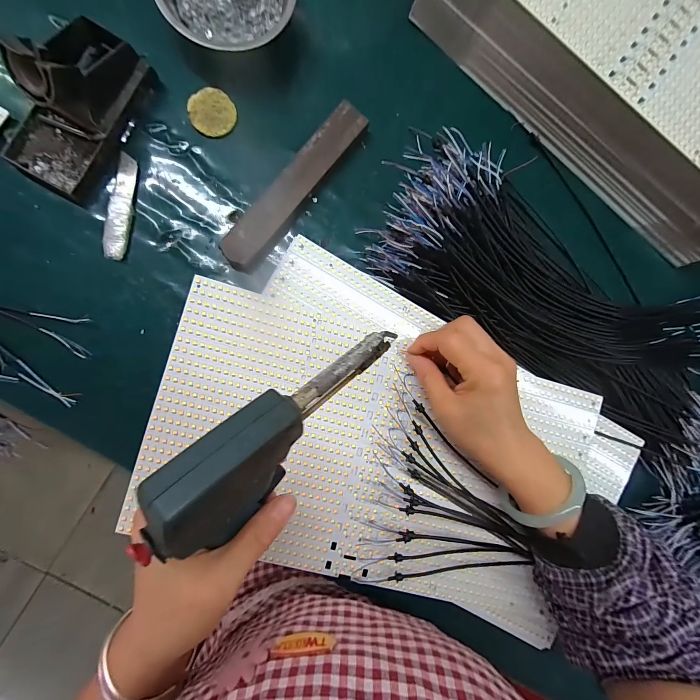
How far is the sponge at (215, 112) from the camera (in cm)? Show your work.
Endpoints: (211, 87), (211, 138)
Real size ≈ 5.2 cm
Size in the image = 138 − 87 = 51 px
Focal length ≈ 320 px
Depth = focal length × real size ÷ size in the image = 320 × 5.2 ÷ 51 = 32.6 cm
